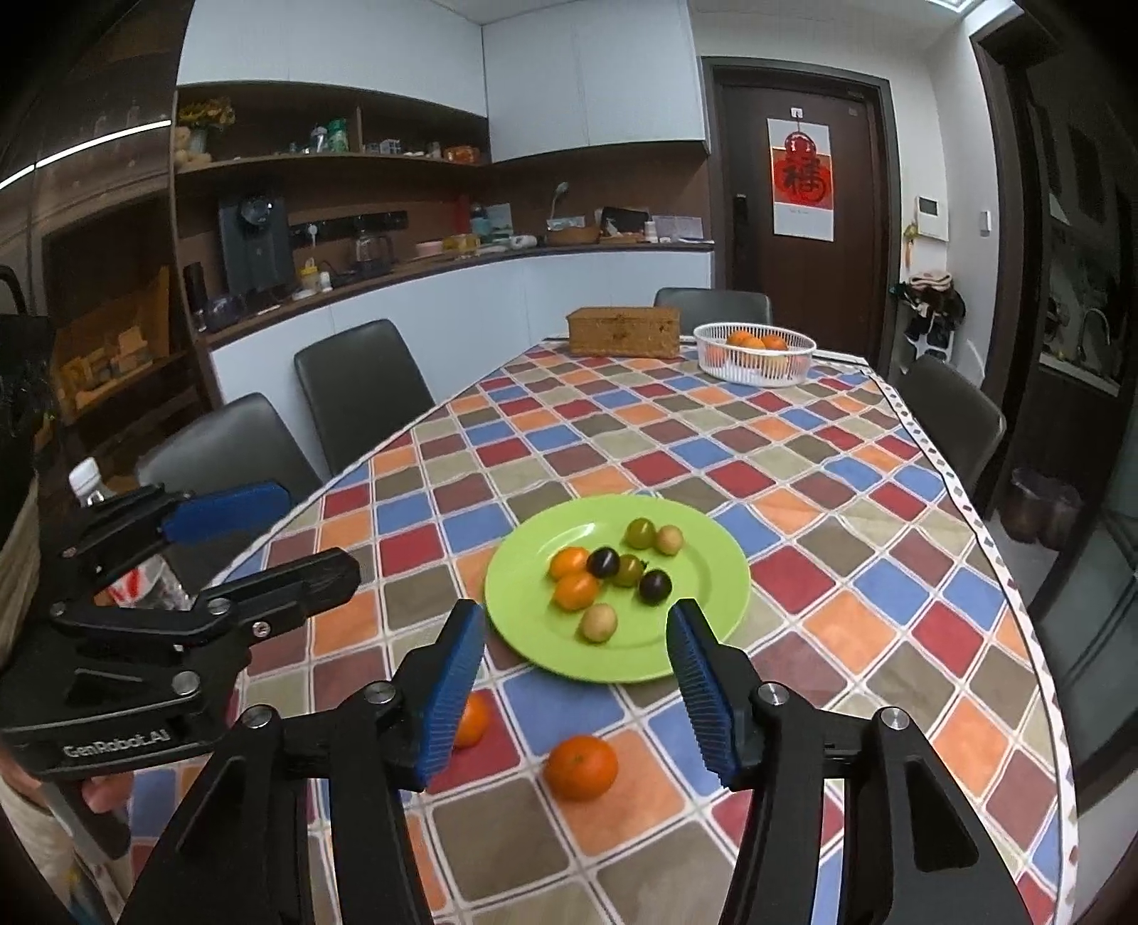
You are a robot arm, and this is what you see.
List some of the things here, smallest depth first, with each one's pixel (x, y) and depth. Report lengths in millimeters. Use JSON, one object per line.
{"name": "orange cherry tomato", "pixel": [580, 768], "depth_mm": 204}
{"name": "orange cherry tomato", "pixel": [476, 718], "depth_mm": 238}
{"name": "beige round fruit", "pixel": [598, 622], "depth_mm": 300}
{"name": "orange cherry tomato", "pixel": [575, 591], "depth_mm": 328}
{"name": "green cherry tomato", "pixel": [631, 568], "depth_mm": 347}
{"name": "green plate", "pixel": [711, 568], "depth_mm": 353}
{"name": "orange cherry tomato", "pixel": [570, 560], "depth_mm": 353}
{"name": "beige round fruit", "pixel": [669, 539], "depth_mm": 375}
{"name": "green cherry tomato", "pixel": [640, 534], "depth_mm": 386}
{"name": "black chair", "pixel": [244, 441], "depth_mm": 705}
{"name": "white plastic basket", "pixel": [718, 359], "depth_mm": 799}
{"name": "brown woven box", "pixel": [654, 332], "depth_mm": 903}
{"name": "black coffee machine", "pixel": [257, 249], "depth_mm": 960}
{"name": "black chair", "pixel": [362, 385], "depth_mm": 1039}
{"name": "black chair", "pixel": [697, 307], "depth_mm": 1178}

